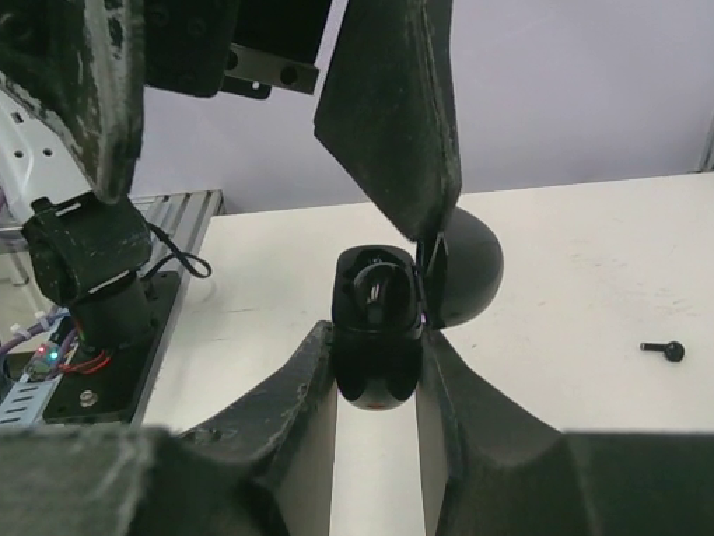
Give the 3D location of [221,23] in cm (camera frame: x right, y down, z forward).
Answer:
(-3.7, -6.7, 14.9)

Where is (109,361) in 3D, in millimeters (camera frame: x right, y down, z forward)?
(-213, 81, 479)

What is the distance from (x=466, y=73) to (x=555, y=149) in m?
0.175

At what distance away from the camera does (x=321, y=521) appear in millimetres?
100

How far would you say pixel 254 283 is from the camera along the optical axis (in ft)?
1.881

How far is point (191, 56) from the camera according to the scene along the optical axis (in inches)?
5.93

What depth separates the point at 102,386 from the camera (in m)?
0.456

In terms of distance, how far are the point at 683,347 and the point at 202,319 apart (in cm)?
42.9

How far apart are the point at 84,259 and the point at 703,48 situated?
774 millimetres

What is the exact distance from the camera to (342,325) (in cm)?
12.5

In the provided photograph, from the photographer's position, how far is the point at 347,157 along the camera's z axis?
0.145 m

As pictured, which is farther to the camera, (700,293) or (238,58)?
(700,293)

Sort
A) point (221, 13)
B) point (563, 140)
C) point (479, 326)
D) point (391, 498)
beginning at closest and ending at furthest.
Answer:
point (221, 13)
point (391, 498)
point (479, 326)
point (563, 140)

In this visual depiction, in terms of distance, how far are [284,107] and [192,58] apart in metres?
0.589

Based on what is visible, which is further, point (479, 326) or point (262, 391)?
point (479, 326)

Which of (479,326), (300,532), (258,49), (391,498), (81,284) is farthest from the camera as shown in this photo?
(479,326)

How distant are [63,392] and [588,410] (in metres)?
0.418

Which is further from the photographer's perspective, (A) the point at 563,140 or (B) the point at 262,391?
(A) the point at 563,140

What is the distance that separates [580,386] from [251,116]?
52.6 centimetres

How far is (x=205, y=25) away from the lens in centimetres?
14.8

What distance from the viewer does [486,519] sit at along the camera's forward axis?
0.179 feet

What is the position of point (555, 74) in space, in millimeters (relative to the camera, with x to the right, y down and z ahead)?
(263, -256, 707)

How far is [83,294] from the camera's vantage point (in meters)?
0.441
